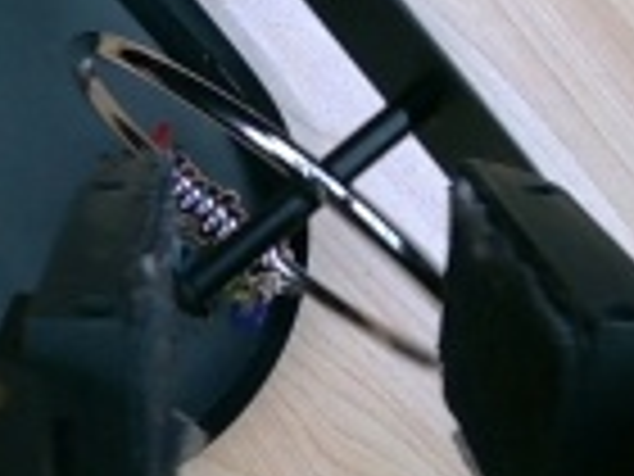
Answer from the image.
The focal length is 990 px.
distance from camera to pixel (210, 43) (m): 0.306
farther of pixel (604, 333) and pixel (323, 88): pixel (323, 88)
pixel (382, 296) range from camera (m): 0.329
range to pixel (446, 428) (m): 0.335
